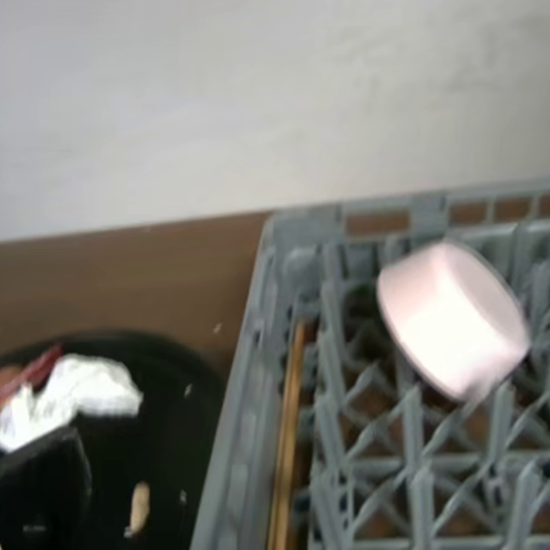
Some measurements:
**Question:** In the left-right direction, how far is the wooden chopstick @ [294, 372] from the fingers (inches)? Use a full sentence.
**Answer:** To line the gripper up with the wooden chopstick @ [294, 372], it needs to move 0.9 inches left.

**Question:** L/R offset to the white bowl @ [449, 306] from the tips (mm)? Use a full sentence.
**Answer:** I need to move sideways to line up with the white bowl @ [449, 306], and the move is 84 millimeters right.

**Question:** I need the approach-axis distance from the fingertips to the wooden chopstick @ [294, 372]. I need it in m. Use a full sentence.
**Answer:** Along the tool axis, the wooden chopstick @ [294, 372] sits beyond the tool tip by 0.271 meters.

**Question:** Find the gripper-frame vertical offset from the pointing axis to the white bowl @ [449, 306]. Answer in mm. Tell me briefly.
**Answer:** Shift 81 millimeters down.

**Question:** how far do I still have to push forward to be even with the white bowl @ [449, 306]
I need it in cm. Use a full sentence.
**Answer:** Along the gripper's pointing direction, the white bowl @ [449, 306] lies ahead of the fingertips by 21.2 centimeters.

